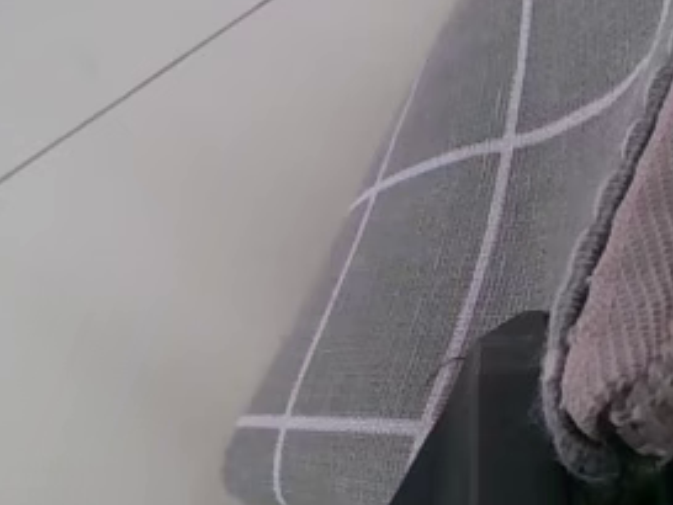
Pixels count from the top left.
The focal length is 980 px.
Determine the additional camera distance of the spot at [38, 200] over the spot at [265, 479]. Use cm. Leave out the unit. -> 9
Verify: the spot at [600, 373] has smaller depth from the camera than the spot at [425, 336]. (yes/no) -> yes
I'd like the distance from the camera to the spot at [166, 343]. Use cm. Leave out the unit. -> 20
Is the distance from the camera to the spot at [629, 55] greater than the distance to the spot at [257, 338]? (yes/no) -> no
